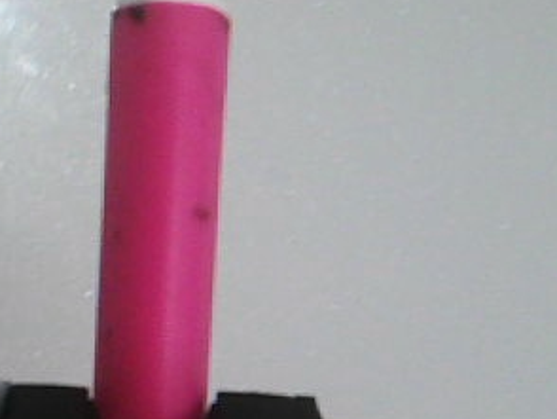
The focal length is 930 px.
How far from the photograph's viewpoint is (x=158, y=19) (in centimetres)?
11.0

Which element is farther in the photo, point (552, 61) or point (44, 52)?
point (552, 61)

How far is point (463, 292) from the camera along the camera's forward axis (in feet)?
0.76

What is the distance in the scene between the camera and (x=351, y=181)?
230mm

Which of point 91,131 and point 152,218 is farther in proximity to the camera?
point 91,131

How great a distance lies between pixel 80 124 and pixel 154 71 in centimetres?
11.2

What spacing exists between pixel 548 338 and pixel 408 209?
0.04m

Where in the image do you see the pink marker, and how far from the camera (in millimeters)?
(163,181), 109 millimeters

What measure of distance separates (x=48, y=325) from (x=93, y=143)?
0.146ft

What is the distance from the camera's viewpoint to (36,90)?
216mm

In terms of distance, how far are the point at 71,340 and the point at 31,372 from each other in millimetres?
11

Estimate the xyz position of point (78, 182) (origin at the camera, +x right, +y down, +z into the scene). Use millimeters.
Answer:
(-47, -6, 214)

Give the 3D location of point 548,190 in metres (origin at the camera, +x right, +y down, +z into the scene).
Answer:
(0.066, -0.004, 0.242)

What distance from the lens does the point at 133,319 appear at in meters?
0.11

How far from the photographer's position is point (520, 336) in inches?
9.11

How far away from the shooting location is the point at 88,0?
0.735ft

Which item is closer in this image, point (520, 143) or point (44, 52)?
point (44, 52)

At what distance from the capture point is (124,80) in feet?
0.36
